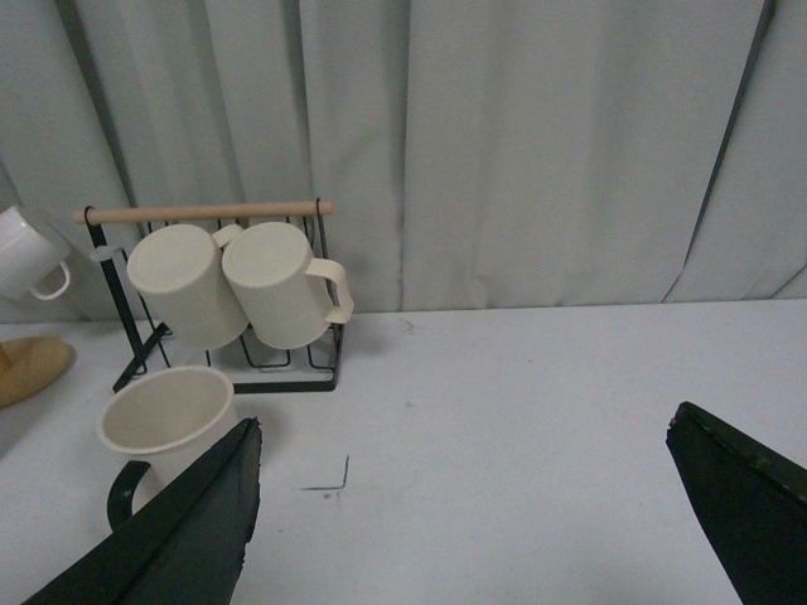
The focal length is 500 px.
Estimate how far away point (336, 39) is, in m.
0.449
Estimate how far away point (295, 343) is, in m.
0.474
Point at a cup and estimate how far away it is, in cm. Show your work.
Location: (34, 251)
Edge pixels: (35, 214), (35, 295)
Span in pixels = 295 - 214 = 81 px
Real span ≈ 8.3 cm
Distance from the camera = focal length · real span / span in pixels = 500 · 8.3 / 81 = 51.2 cm
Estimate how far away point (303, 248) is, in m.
0.427
